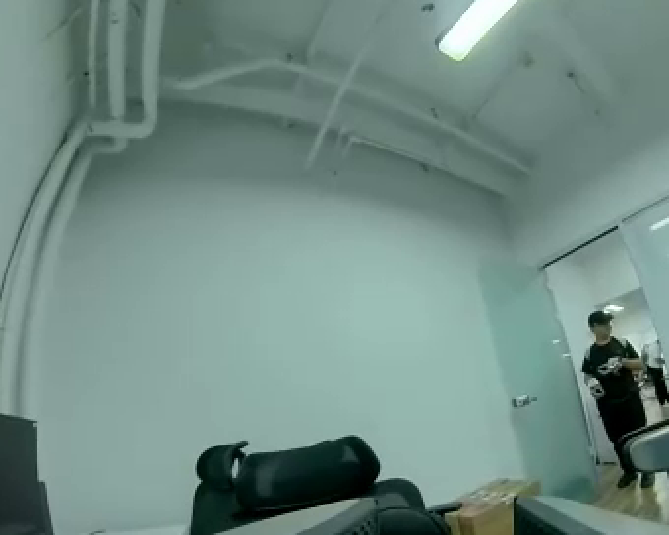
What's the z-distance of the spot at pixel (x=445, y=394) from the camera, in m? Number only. 1.962
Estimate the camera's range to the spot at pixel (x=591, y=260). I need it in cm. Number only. 255.5
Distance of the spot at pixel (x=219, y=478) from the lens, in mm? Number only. 973
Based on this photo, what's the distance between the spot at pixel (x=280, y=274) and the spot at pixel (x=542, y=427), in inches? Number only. 100.5
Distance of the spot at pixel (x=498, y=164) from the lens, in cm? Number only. 324.6
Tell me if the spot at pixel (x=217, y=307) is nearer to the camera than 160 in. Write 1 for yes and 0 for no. 1
